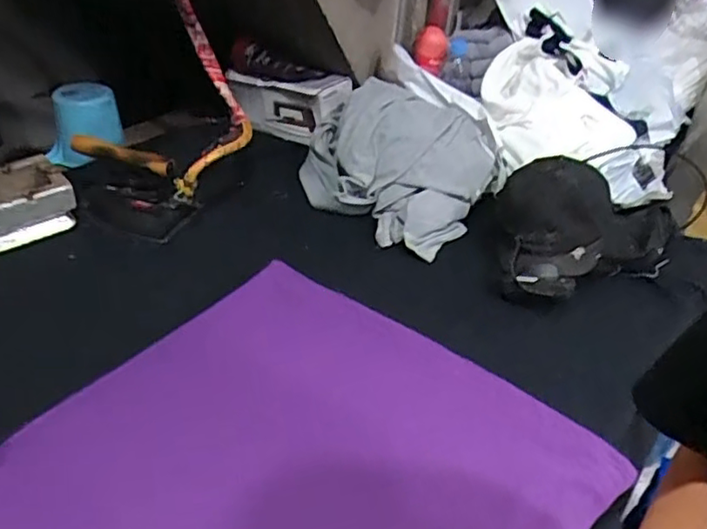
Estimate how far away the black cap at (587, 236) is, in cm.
99.4
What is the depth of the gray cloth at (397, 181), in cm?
111.5
